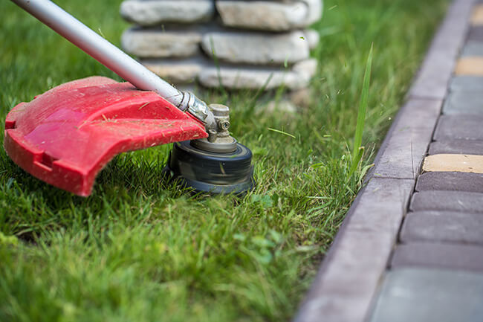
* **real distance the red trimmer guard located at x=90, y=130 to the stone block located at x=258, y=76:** 55.3cm
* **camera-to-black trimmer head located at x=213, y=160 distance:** 107.2cm
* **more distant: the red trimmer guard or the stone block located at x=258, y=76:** the stone block
